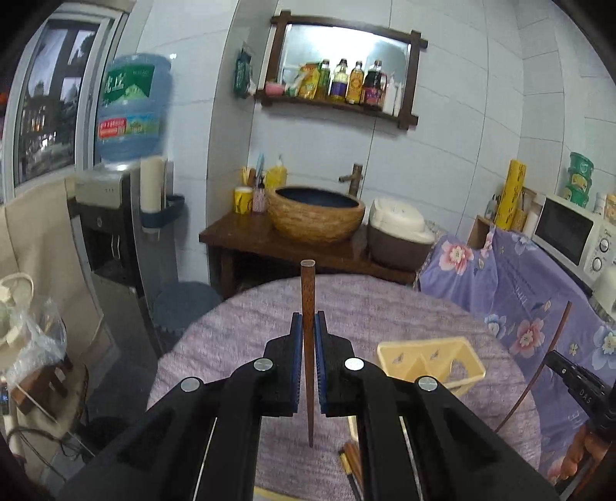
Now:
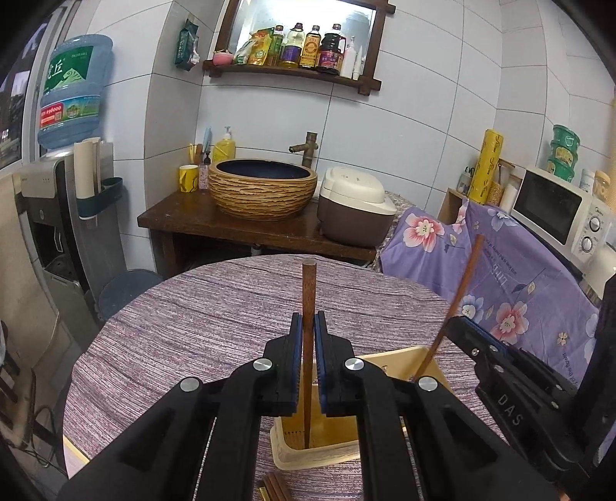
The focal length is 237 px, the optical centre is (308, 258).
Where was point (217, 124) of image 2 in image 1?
[269, 150]
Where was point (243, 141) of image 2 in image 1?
[293, 168]
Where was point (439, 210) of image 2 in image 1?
[468, 235]
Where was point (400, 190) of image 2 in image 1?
[435, 218]
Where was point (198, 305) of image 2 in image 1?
[277, 314]
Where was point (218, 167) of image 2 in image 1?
[277, 192]
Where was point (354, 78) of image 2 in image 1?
[395, 114]
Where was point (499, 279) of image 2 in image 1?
[520, 299]
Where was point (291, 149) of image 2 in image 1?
[340, 179]
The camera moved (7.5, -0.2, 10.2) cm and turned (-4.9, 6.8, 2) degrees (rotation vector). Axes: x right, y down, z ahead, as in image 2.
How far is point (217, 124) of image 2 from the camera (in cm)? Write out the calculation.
In image 1: (269, 150)
Lens distortion: too large to triangulate
Estimated depth ≈ 88.8 cm
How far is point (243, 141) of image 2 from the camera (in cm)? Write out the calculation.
In image 1: (293, 168)
Lens distortion: too large to triangulate
Estimated depth ≈ 93.9 cm
